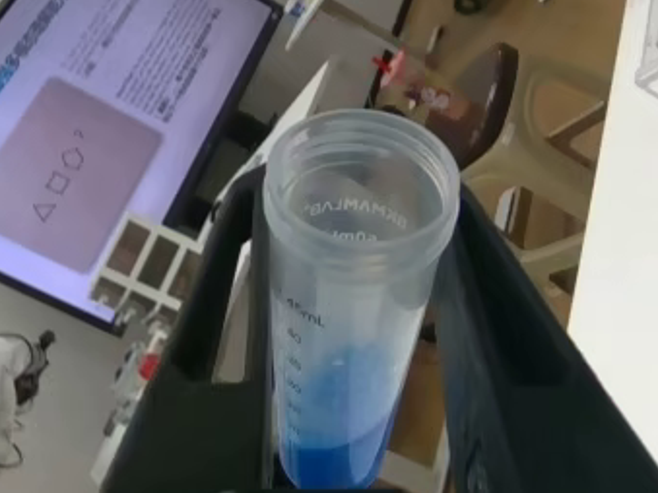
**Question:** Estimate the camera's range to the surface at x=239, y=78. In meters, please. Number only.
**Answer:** 3.089

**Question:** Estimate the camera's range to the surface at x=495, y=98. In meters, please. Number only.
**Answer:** 1.219

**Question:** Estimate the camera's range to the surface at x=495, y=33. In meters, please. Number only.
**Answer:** 2.605

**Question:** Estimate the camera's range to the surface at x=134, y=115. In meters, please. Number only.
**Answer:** 2.820

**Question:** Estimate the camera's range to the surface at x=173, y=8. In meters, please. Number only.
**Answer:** 3.016

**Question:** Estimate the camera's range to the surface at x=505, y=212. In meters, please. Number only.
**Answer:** 1.856

